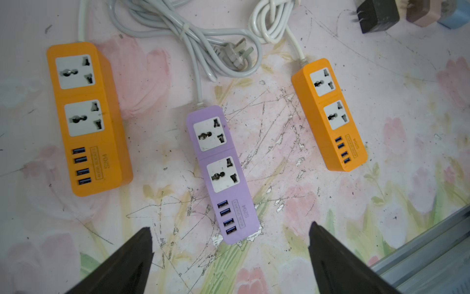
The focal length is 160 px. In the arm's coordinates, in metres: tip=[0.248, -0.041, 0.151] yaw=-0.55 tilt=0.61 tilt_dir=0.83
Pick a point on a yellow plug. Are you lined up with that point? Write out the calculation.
Yellow plug: at (317, 88)
Where the gripper would land if it went straight down: (220, 199)
Gap right in the picture ≈ 0.141 m
Gap up in the picture ≈ 0.143 m
Picture right, in the arm's axes = (cos(yaw), sin(yaw)) = (cos(-0.55), sin(-0.55)) = (0.853, -0.523)
Picture up, in the arm's axes = (-sin(yaw), cos(yaw)) = (0.523, 0.853)
Move = gap right × picture right + gap up × picture up = 0.141 × (0.853, -0.523) + 0.143 × (0.523, 0.853) = (0.195, 0.048) m
New position = tip + move = (0.248, -0.041) + (0.195, 0.048) = (0.443, 0.007) m
Length of the move = √(0.195² + 0.048²) = 0.201 m
Lined up (within 0.02 m)? 0.201 ≥ 0.02, so no
